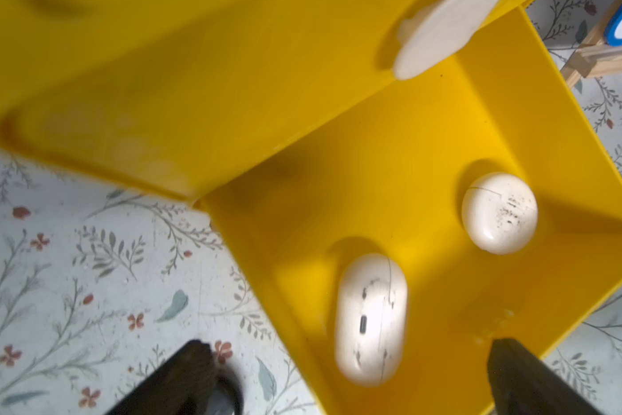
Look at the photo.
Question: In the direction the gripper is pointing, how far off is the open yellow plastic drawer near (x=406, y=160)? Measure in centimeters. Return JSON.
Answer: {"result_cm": 11.8}

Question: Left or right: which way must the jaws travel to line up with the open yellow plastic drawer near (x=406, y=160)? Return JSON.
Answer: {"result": "right"}

